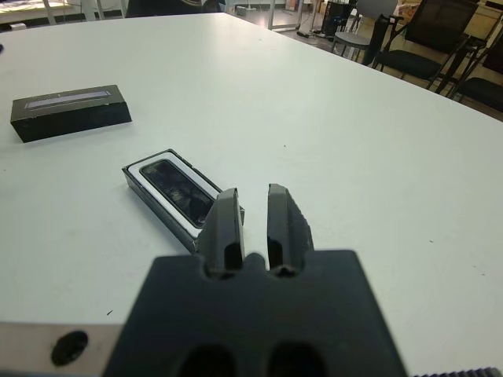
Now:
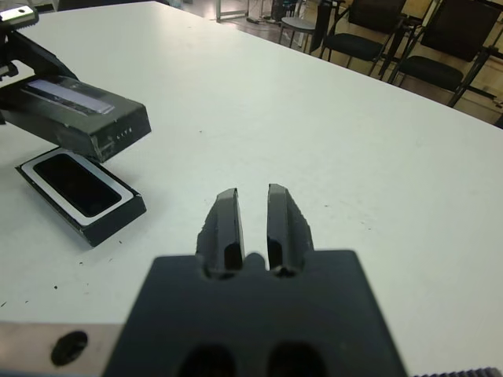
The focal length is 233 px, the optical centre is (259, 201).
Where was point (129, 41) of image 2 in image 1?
[206, 50]
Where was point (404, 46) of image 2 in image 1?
[464, 67]
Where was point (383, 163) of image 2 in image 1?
[483, 197]
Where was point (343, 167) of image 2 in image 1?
[440, 198]
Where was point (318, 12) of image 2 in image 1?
[375, 28]
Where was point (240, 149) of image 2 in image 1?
[327, 167]
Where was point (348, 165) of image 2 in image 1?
[445, 195]
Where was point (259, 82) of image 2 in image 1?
[335, 98]
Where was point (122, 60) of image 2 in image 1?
[203, 68]
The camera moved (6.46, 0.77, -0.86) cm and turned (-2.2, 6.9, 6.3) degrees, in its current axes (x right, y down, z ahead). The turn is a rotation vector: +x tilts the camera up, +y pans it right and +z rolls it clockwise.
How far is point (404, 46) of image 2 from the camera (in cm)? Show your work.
Same point in image 1: (464, 67)
Lens distortion: too large to triangulate
Estimated depth ≈ 238.7 cm
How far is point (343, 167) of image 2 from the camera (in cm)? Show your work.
Same point in image 1: (440, 198)
Lens distortion: small
Corrected for the turn = (440, 198) rotated by (2.2, -6.9, -6.3) degrees = (397, 173)
Disparity in x = 397 - 343 = 54 px
Pixels from centre = 397 - 259 = 138 px
Depth = (focal length · move right - pixels from centre · move ahead) / disparity = (233 · 6.46 - 138 · (-0.86)) / 54 = (1505.18 - (-118.68)) / 54 = 1623.86 / 54 = 30.1 cm
